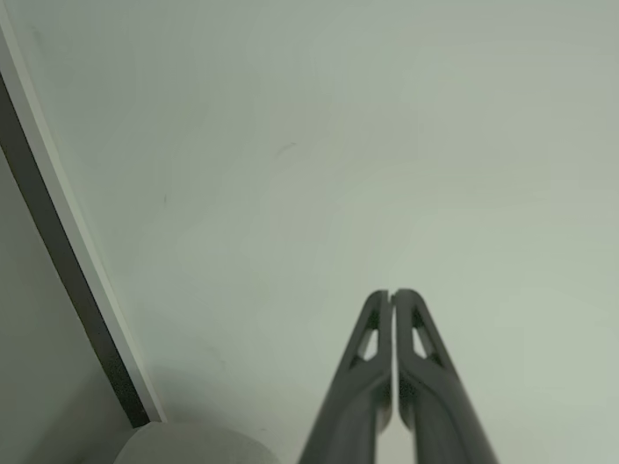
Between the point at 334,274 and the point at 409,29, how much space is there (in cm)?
34.0

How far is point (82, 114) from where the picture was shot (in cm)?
59.4

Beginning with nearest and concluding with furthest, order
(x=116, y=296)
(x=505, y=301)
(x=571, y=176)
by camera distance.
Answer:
(x=571, y=176), (x=505, y=301), (x=116, y=296)

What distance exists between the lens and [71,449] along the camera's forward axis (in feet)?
2.358

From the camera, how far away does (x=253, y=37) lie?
20.33 inches

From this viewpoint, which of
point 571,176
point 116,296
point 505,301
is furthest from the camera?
point 116,296

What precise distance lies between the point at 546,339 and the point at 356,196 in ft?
1.292

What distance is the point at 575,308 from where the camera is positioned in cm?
60.0

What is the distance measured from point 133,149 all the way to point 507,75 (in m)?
0.477

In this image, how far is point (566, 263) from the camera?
1.871ft

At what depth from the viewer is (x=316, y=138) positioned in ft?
1.823

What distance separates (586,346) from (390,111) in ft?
1.634

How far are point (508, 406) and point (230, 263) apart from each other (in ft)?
1.809

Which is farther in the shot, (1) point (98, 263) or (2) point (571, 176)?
(1) point (98, 263)

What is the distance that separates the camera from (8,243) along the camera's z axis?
633 mm

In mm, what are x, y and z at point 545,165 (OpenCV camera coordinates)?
(302, -88, 517)

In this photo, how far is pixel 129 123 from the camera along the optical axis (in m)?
0.590

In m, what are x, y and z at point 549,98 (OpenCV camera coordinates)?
(0.284, -0.161, 0.483)

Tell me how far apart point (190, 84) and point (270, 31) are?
118 mm

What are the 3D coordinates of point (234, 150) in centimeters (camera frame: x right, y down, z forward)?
(-9.2, -10.3, 58.2)

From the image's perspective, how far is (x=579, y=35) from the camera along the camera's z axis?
1.470 ft

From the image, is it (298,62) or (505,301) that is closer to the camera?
(298,62)

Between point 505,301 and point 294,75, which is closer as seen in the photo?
point 294,75
